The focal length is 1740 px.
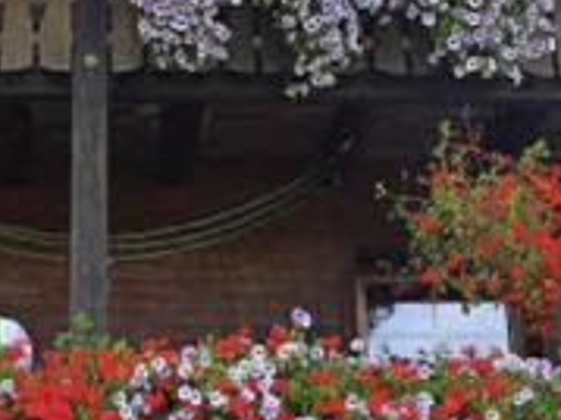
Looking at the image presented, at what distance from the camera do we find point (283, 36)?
28.4 ft

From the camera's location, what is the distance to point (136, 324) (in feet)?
33.9

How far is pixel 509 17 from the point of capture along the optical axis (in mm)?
8653

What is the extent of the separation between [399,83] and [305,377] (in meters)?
2.16

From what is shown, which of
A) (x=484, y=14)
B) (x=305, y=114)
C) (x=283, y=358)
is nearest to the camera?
(x=283, y=358)

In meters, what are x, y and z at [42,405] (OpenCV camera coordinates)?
(-0.95, 0.78, 6.93)

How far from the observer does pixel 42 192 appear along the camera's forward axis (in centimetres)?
1060

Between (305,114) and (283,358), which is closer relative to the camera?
(283,358)

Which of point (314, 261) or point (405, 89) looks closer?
point (405, 89)

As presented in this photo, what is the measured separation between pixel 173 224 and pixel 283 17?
7.93 ft

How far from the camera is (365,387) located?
7.19m

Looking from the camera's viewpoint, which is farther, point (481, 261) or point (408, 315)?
point (408, 315)

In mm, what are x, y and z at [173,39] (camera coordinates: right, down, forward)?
(-518, -829, 8437)

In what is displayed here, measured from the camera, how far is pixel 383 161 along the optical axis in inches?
428

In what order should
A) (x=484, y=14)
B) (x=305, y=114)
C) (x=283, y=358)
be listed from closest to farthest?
(x=283, y=358)
(x=484, y=14)
(x=305, y=114)

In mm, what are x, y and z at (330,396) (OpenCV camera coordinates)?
(202, 758, 7087)

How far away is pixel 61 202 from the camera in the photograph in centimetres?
1057

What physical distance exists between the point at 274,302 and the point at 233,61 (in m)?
2.23

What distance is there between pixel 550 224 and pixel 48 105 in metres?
2.88

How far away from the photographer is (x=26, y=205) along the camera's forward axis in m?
10.5

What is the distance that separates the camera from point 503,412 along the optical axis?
7.18 m

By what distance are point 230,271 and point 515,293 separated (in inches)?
84.6

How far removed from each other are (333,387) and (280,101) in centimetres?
220
